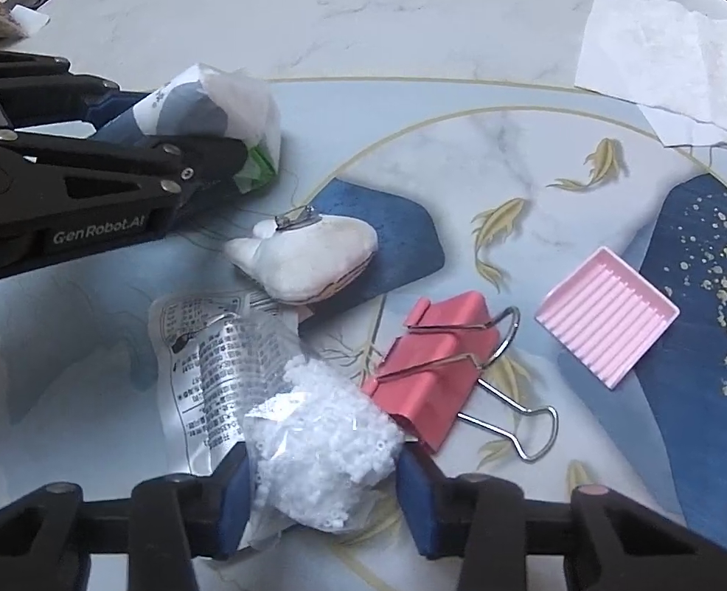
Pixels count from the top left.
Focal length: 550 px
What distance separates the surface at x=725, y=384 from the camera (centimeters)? ~17.8 centimeters
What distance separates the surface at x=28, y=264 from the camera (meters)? ~0.127 meters
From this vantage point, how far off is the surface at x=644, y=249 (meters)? ~0.216 meters
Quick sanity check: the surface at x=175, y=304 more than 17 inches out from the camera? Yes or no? no
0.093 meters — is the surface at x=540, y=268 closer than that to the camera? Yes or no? no
